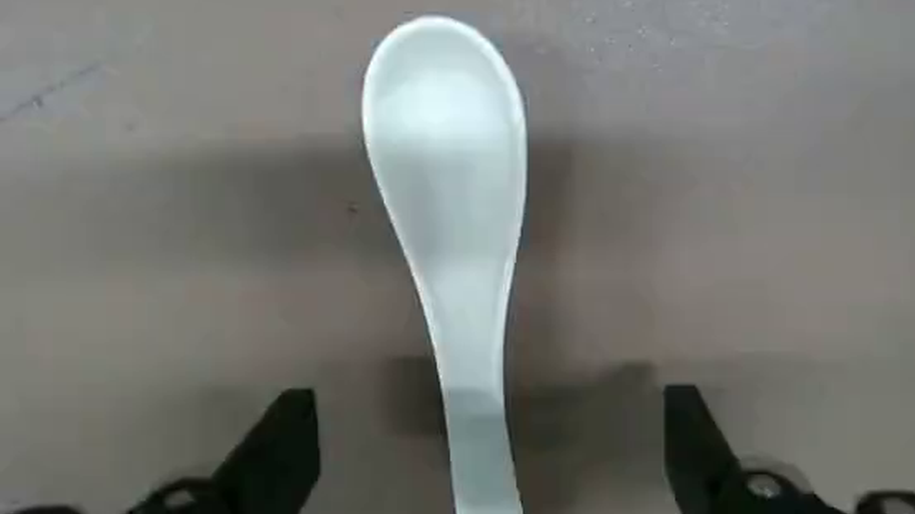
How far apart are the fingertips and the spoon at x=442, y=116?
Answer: About 69 mm straight-line.
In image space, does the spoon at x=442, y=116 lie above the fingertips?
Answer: Yes.
